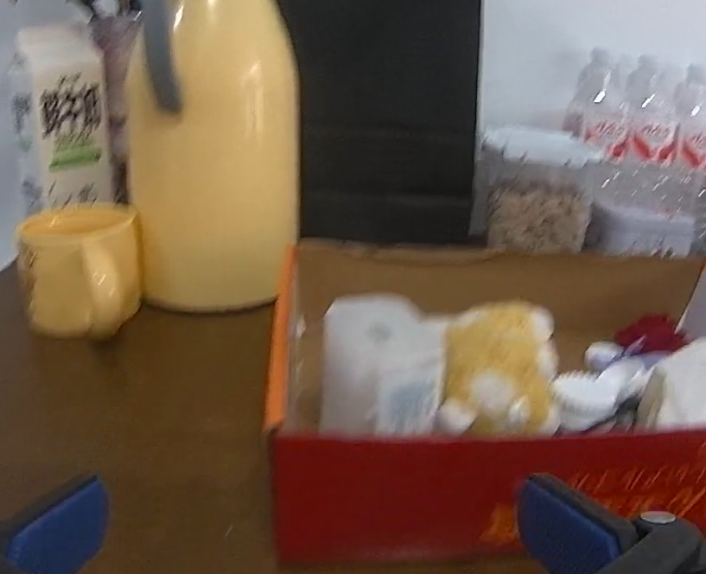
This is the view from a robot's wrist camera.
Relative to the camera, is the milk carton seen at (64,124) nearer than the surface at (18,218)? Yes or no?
yes

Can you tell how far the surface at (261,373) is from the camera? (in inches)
about 16.3 in

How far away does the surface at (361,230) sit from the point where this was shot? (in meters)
about 0.630 m

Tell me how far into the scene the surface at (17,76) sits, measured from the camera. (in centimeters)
about 51.4 cm

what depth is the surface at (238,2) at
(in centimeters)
about 44.4 cm

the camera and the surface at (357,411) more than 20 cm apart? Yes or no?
yes

